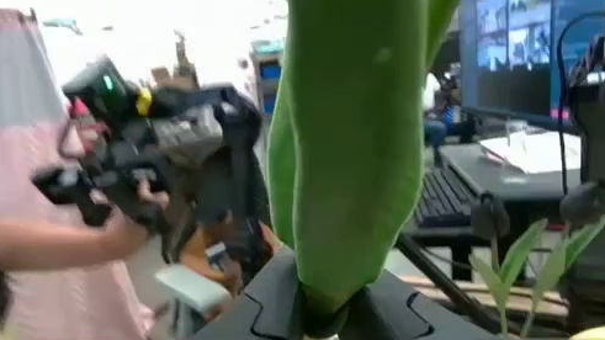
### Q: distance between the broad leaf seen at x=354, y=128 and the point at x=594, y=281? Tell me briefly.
Approximately 68.0 centimetres.

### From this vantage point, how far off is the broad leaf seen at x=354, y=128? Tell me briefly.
Around 6.0 centimetres.

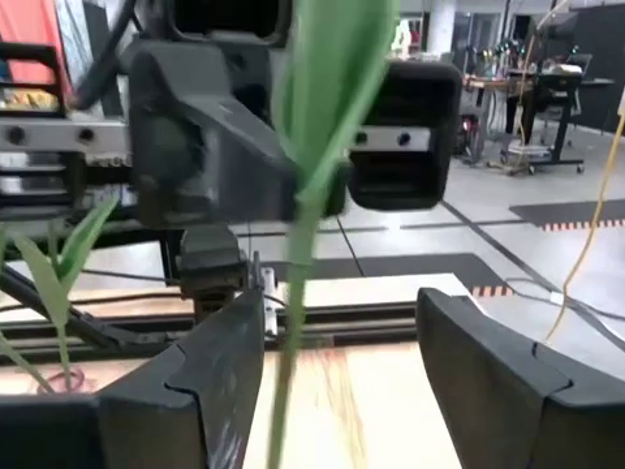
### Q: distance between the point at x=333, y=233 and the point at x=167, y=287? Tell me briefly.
Approximately 236.9 centimetres.

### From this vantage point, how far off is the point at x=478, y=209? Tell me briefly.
Around 350.3 centimetres.

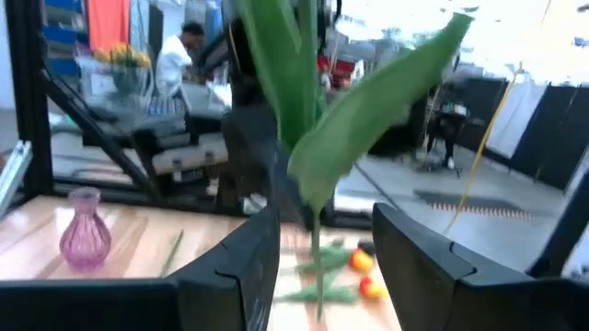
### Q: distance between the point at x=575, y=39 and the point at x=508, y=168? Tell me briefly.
Approximately 221.6 centimetres.

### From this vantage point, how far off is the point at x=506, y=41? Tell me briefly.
Around 455.8 centimetres.

